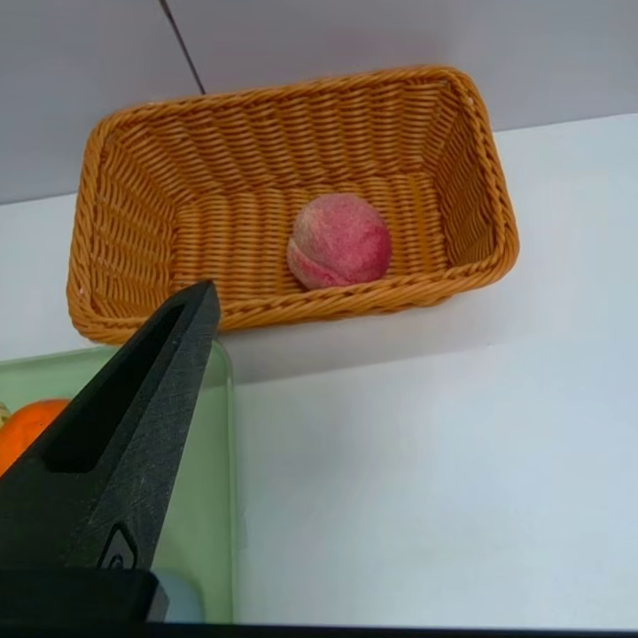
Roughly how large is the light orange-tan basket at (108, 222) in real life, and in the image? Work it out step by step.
Actual size ≈ 29.6 cm
Opposite edges: (72, 234), (503, 175)
Size in the image = sqrt((503 - 72)^2 + (234 - 175)^2) = 435 px
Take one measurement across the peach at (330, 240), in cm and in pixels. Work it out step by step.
Actual size ≈ 7.2 cm
Opposite edges: (289, 245), (390, 234)
Size in the image = sqrt((390 - 289)^2 + (245 - 234)^2) = 102 px
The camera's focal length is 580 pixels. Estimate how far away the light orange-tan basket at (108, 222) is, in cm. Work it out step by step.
Depth = focal length * actual size / size in the image = 580 * 29.6 / 435 = 39.5 cm
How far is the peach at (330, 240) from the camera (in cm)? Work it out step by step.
Depth = focal length * actual size / size in the image = 580 * 7.2 / 102 = 40.9 cm
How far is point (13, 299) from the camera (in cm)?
47.8
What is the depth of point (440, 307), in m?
0.45
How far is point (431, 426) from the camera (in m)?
0.41
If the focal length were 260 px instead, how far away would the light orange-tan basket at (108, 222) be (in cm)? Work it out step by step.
Depth = focal length * actual size / size in the image = 260 * 29.6 / 435 = 17.7 cm
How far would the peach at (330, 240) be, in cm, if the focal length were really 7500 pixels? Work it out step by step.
Depth = focal length * actual size / size in the image = 7500 * 7.2 / 102 = 529.4 cm
